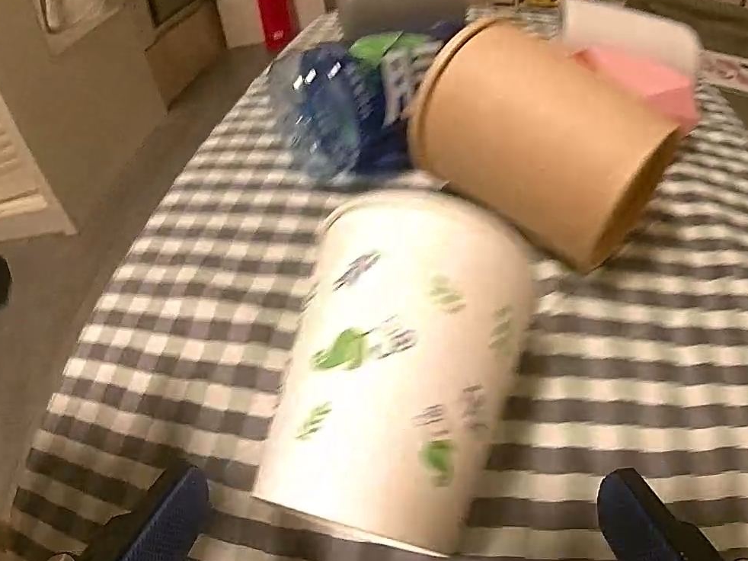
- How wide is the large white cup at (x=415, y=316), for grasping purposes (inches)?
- I'd say 2.1 in.
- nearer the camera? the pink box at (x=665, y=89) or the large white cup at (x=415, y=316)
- Should be the large white cup.
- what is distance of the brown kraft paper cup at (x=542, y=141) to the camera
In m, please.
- Approximately 0.152 m.
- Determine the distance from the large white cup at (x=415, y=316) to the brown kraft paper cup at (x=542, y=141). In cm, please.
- Just about 9.1 cm.
